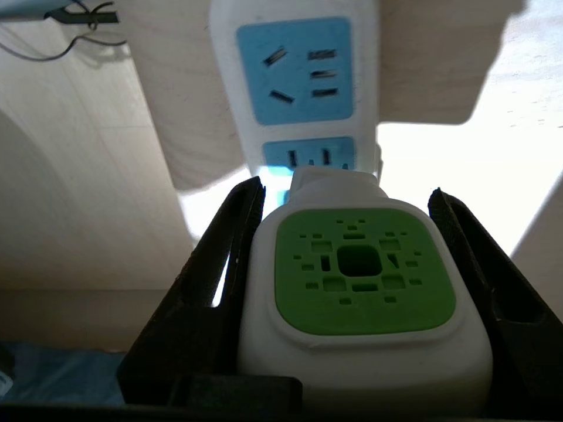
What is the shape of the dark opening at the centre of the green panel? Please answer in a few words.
A square with rounded corners

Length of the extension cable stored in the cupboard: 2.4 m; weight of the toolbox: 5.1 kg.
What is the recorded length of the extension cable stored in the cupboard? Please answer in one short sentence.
The recorded length of the extension cable is 2.4 m.

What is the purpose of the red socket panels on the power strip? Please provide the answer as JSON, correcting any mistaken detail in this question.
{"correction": "The socket panels are blue, not red.", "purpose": "They accept electrical plugs."}

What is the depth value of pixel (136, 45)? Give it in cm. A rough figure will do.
16 centimetres

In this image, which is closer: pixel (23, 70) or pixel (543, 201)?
pixel (543, 201)

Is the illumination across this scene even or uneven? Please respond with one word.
Uneven

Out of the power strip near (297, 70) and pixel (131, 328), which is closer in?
the power strip near (297, 70)

